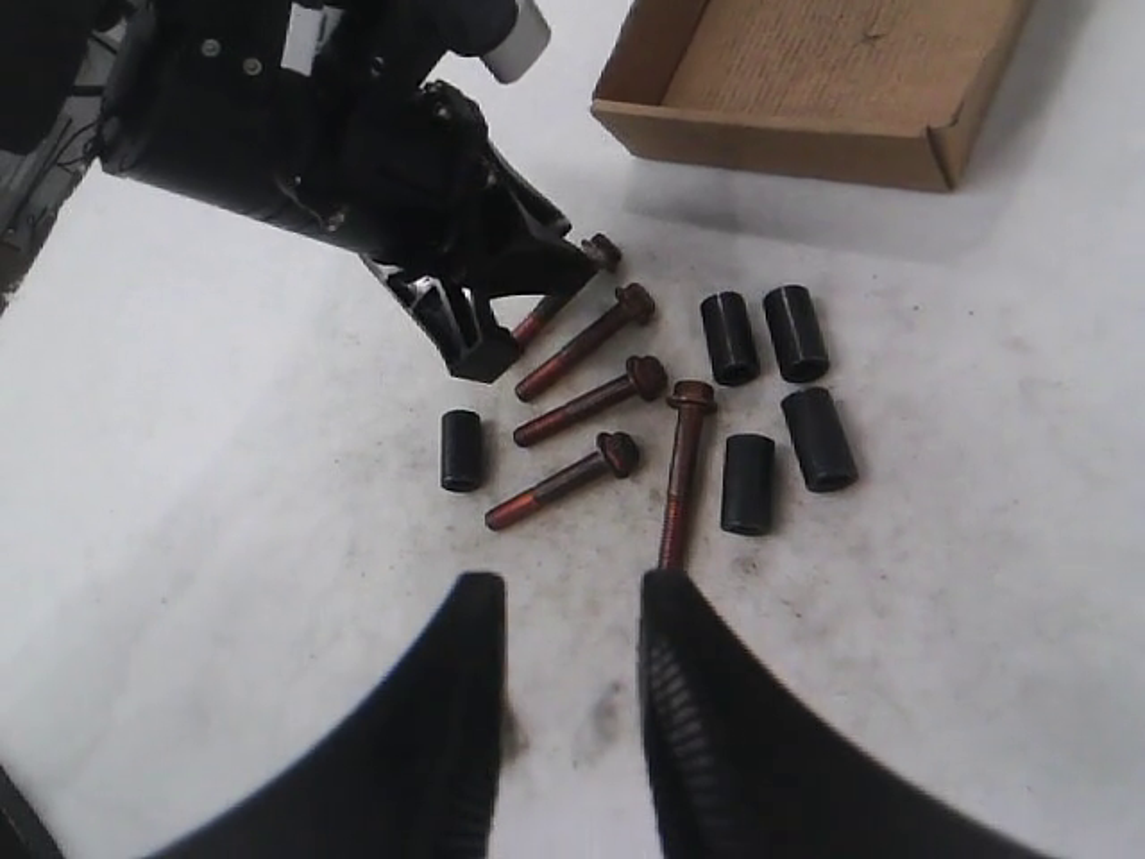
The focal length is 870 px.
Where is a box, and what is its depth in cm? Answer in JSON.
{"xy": [848, 90], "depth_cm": 36.8}
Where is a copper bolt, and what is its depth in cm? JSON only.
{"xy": [693, 398], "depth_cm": 33.3}
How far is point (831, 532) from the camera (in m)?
0.304
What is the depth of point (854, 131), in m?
0.313
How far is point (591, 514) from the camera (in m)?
0.356
